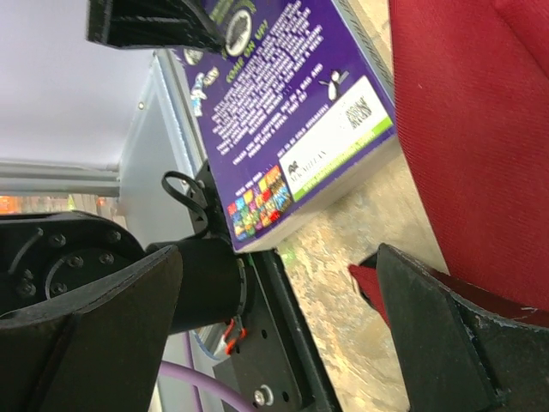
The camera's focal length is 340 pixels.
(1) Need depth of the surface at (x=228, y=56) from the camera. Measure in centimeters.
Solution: 23.6
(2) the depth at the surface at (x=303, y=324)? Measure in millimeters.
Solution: 213
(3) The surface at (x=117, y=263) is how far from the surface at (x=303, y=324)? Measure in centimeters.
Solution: 11.5
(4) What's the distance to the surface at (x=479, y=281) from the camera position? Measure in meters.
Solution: 0.115
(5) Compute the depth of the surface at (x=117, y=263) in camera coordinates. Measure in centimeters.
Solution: 17.2
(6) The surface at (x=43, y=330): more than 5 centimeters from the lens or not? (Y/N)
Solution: Y
